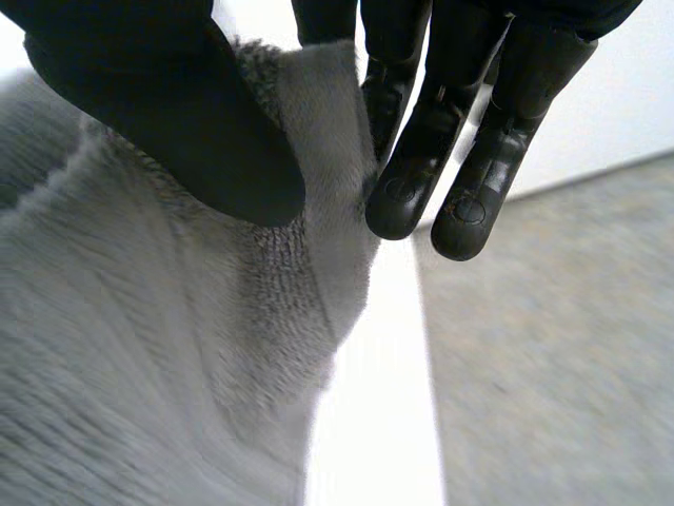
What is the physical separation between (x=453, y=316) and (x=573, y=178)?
358 mm

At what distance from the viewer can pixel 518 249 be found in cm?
74.1

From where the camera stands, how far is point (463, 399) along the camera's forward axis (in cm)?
62.1

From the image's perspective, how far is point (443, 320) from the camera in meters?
0.72

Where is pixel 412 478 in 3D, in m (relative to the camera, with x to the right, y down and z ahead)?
(0.084, 0.243, 0.439)

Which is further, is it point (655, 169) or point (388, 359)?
point (655, 169)

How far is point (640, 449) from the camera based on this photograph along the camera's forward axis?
1.614ft

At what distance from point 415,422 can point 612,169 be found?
23.55 inches

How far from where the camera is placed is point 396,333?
545mm

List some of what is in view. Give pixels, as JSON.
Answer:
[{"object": "towel", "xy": [136, 347]}]

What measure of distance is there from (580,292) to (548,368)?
0.14 metres

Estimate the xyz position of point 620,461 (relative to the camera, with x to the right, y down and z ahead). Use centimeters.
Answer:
(34.5, 25.4, 49.3)

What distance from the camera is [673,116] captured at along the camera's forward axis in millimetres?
685

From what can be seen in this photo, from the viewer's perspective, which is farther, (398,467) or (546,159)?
(546,159)

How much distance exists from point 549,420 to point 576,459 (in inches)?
2.09

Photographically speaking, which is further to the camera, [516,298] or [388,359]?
[516,298]

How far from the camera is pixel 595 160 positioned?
0.76 meters

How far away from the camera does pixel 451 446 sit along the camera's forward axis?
58.8cm
